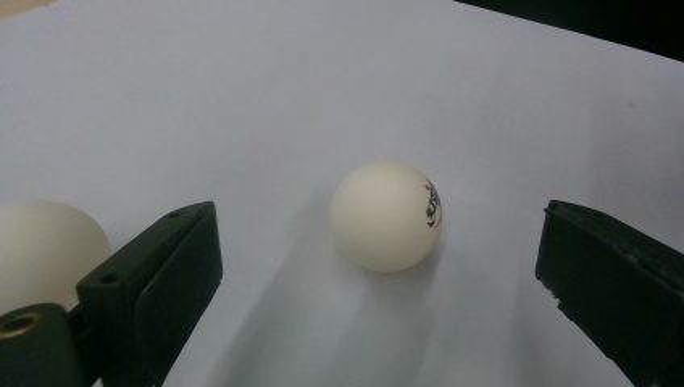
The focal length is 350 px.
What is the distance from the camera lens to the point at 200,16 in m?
0.253

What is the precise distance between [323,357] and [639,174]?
0.612 ft

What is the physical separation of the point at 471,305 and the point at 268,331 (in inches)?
2.93

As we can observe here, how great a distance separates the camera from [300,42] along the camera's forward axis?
9.44 inches

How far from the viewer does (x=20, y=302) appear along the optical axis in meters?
0.094

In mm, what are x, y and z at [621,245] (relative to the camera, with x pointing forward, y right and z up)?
(62, 50, -9)

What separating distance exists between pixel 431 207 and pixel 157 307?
82 mm

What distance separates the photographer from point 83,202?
14.7 centimetres

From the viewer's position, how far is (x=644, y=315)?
2.27 inches

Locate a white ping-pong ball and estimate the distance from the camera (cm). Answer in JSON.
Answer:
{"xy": [386, 216], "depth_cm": 11.0}

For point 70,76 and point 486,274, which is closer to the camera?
point 486,274

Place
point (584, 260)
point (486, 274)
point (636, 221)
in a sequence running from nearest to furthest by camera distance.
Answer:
point (584, 260) → point (486, 274) → point (636, 221)

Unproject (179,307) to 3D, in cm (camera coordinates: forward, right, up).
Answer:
(7.0, -3.3, -2.3)

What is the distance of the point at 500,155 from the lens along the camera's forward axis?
0.600 feet

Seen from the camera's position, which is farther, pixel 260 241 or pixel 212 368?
pixel 260 241

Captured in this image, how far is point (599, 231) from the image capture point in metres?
0.068

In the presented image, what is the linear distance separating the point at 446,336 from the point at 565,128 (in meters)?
0.150

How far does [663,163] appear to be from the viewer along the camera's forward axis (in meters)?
0.189
